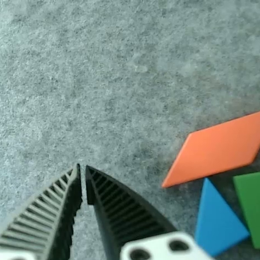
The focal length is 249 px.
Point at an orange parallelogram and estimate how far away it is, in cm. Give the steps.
Pixel: (225, 145)
Endpoints: (214, 126), (228, 170)
Size in the image = √((228 - 214)² + (170 - 126)²) = 46 px
Actual size ≈ 2.5 cm
Depth = focal length · actual size / size in the image = 249 · 2.5 / 46 = 13.5 cm
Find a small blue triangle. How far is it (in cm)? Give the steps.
Pixel: (217, 219)
Endpoints: (195, 232), (229, 205)
Size in the image = √((229 - 195)² + (232 - 205)²) = 43 px
Actual size ≈ 2.1 cm
Depth = focal length · actual size / size in the image = 249 · 2.1 / 43 = 12.2 cm
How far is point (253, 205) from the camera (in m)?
0.125
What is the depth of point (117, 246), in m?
0.080
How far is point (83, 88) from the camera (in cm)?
18.2
